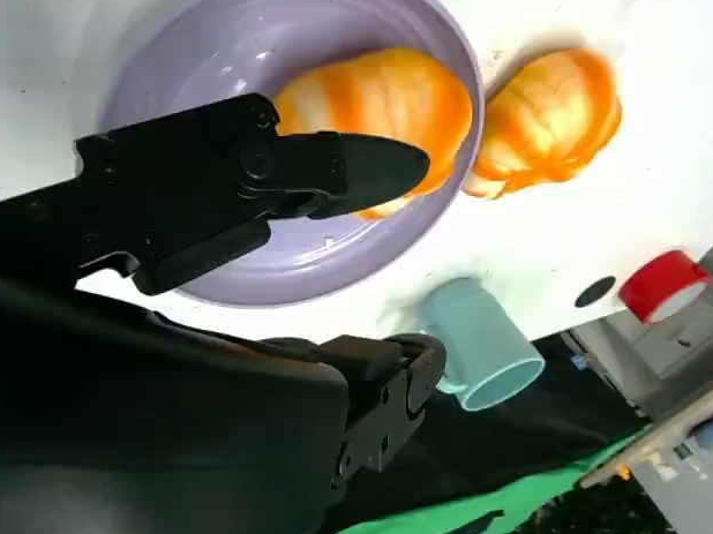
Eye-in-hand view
Q1. The point at <405, 21>: less than 9 centimetres from camera? Yes or no?
A1. No

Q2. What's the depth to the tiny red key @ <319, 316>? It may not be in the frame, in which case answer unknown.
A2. unknown

Q3. Tell which is farther away: the point at <706, 240> or the point at <488, 269>.
A3. My answer is the point at <706, 240>.

Q4. how much further is the teal mug @ <487, 346> than the point at <267, 42> from the cam
It may not be in the frame, in which case answer unknown.
A4. Approximately 17.0 centimetres.

Q5. Find a lilac plate and give the pixel. It may not be in the frame, in which case answer unknown.
A5. <218, 45>

